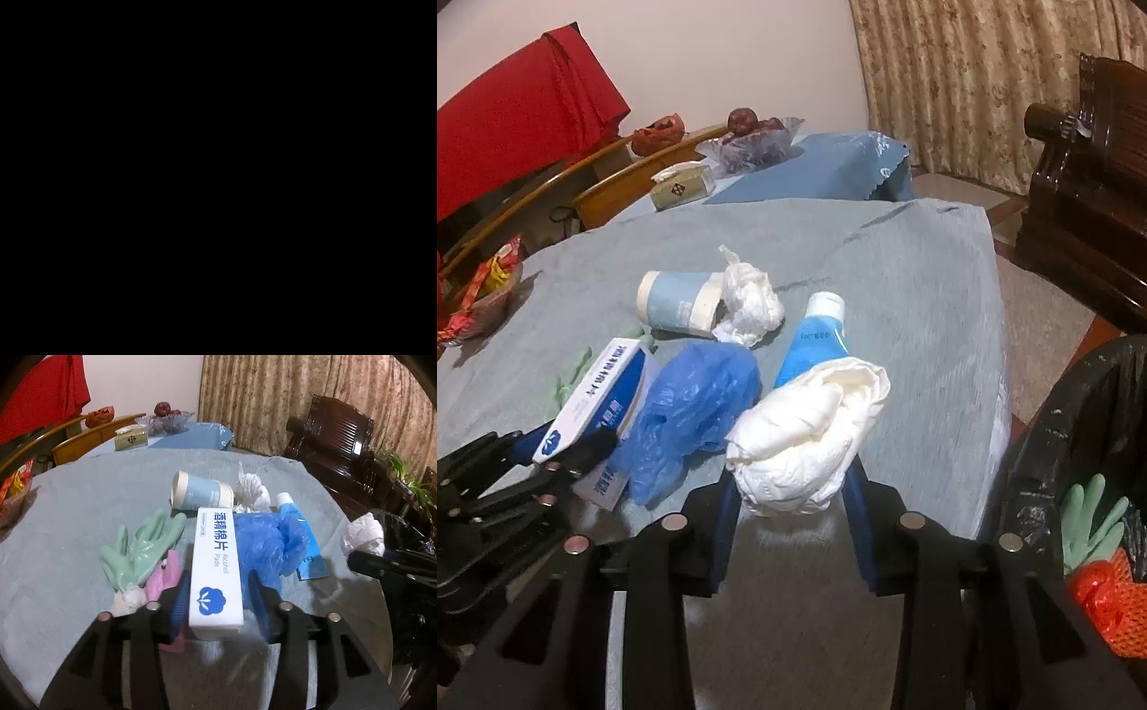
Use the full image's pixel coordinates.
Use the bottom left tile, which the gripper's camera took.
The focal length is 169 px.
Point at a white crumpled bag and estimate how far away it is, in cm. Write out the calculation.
Position in the image: (251, 491)
Opposite edges: (237, 487), (267, 490)
Apparent span = √((267 - 237)² + (490 - 487)²) = 30 px
Real span ≈ 4.0 cm
Distance from the camera = focal length × real span / apparent span = 169 × 4.0 / 30 = 22.5 cm
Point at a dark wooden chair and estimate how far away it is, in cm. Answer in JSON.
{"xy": [327, 445], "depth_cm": 124.0}
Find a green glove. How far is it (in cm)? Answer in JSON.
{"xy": [139, 549], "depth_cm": 14.9}
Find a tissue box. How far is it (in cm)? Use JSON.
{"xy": [131, 439], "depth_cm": 43.3}
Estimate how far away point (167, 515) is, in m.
0.224
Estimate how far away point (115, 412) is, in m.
1.058
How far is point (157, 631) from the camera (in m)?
0.062
